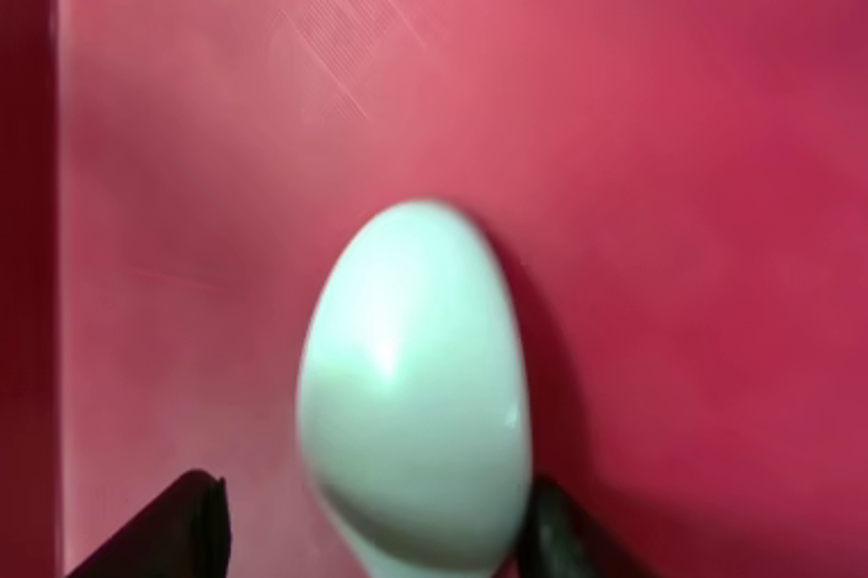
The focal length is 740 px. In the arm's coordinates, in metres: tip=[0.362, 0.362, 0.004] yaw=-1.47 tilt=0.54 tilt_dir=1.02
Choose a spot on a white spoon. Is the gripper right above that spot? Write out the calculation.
White spoon: at (412, 375)
Spot straight below the gripper: (365, 508)
Gap right in the picture ≈ 0.007 m
Gap up in the picture ≈ 0.019 m
Picture right, in the arm's axes = (cos(yaw), sin(yaw)) = (cos(-1.47), sin(-1.47)) = (0.101, -0.995)
Picture up, in the arm's axes = (-sin(yaw), cos(yaw)) = (0.995, 0.101)
Move = gap right × picture right + gap up × picture up = 0.007 × (0.101, -0.995) + 0.019 × (0.995, 0.101) = (0.020, -0.005) m
New position = tip + move = (0.362, 0.362) + (0.020, -0.005) = (0.382, 0.357) m
Distance to move = √(0.020² + (-0.005)²) = 0.021 m
Lined up (within 0.02 m)? 0.021 ≥ 0.02, so no
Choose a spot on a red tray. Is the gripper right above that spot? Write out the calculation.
Red tray: at (279, 28)
Spot straight below the gripper: (365, 508)
Gap right in the picture ≈ -0.021 m
Gap up in the picture ≈ 0.063 m
Picture right, in the arm's axes = (cos(yaw), sin(yaw)) = (cos(-1.47), sin(-1.47)) = (0.101, -0.995)
Picture up, in the arm's axes = (-sin(yaw), cos(yaw)) = (0.995, 0.101)
Move = gap right × picture right + gap up × picture up = -0.021 × (0.101, -0.995) + 0.063 × (0.995, 0.101) = (0.061, 0.027) m
New position = tip + move = (0.362, 0.362) + (0.061, 0.027) = (0.423, 0.389) m
Distance to move = √(0.061² + 0.027²) = 0.067 m
Lined up (within 0.02 m)? 0.067 ≥ 0.02, so no
